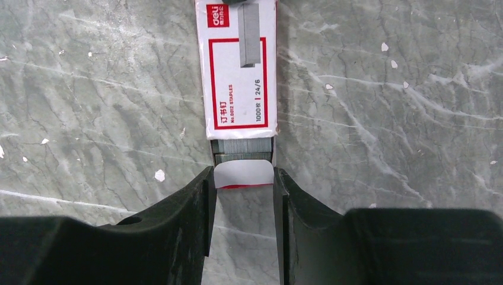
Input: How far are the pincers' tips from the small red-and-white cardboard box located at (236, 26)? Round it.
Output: 8 centimetres
